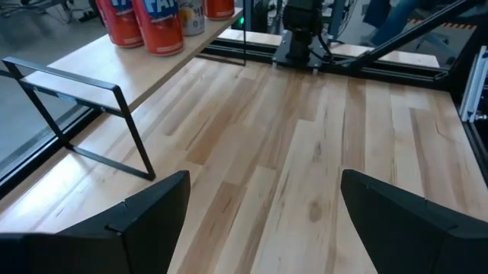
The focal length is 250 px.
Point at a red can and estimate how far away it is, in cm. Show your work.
Location: (158, 41)
Edge pixels: (141, 29), (180, 22)
Apparent span = sqrt((180 - 141)^2 + (29 - 22)^2) = 40 px
True span: about 6.0 cm
Distance from the camera = focal length * true span / apparent span = 250 * 6.0 / 40 = 37.5 cm
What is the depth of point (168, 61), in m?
0.397
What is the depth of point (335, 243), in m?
0.334
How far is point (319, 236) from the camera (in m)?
0.341
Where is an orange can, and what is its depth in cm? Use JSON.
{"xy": [223, 14], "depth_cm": 51.3}
